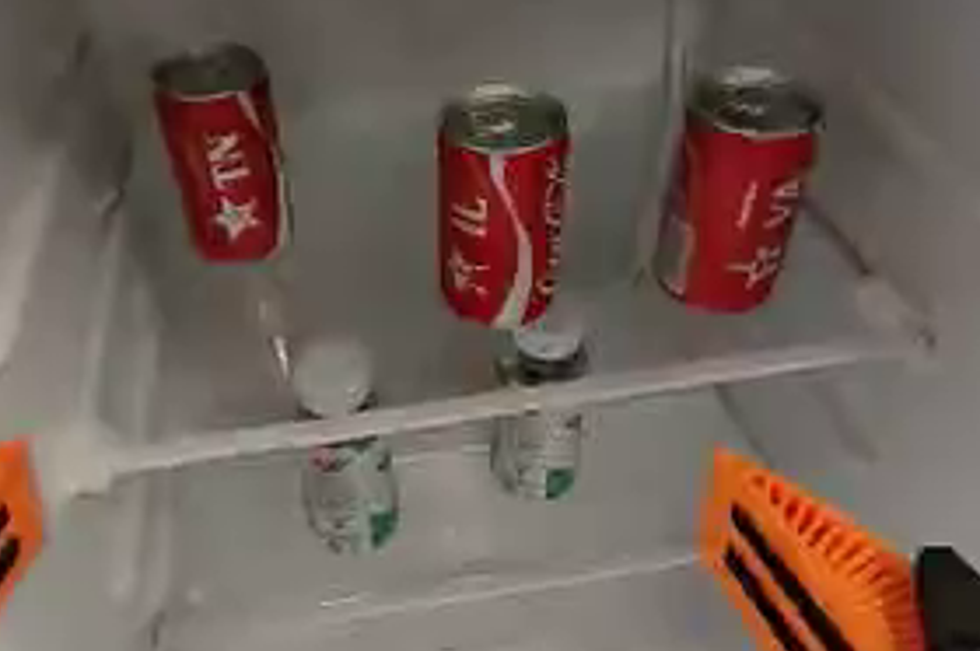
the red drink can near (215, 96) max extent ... 10.9 cm
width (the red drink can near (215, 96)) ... 5.3 cm
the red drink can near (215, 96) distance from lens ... 38.9 cm
